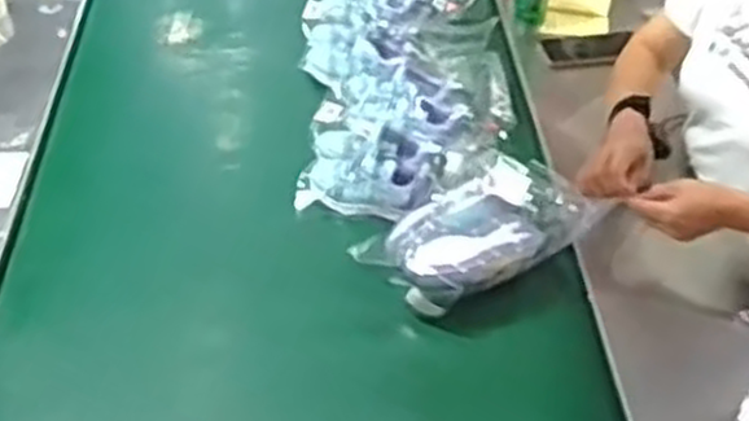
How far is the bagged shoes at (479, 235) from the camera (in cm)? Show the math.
Edges: (351, 253), (608, 207)
Physical span ≈ 35.9 cm
Span in pixels = sqrt((608 - 351)^2 + (253 - 207)^2) = 261 px
Focal length ≈ 950 px
Depth = focal length * physical span / span in pixels = 950 * 35.9 / 261 = 130.7 cm
